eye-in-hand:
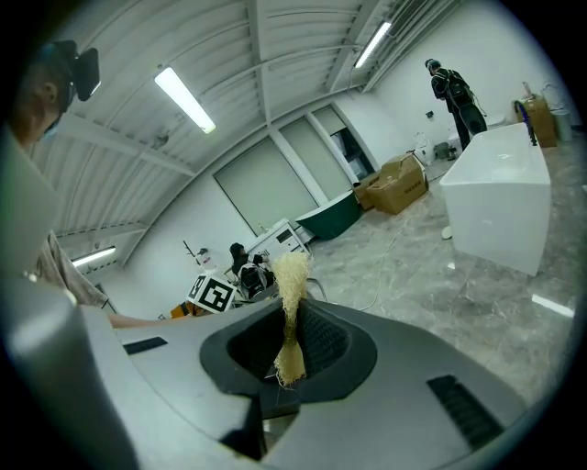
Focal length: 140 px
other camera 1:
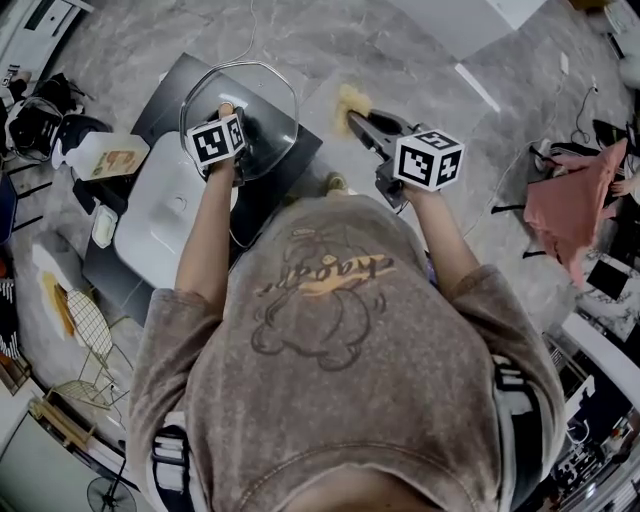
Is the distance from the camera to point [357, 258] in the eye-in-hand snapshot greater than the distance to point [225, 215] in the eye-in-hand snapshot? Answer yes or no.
no

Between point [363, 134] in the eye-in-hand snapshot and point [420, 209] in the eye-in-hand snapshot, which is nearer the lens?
point [420, 209] in the eye-in-hand snapshot

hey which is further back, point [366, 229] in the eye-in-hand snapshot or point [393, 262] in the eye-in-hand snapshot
point [366, 229] in the eye-in-hand snapshot

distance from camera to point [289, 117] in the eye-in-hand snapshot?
about 2.66 meters

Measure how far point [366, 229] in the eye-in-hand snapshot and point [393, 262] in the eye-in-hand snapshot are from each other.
about 0.97 meters

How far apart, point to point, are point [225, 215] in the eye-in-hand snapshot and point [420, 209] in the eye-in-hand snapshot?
about 3.47 meters

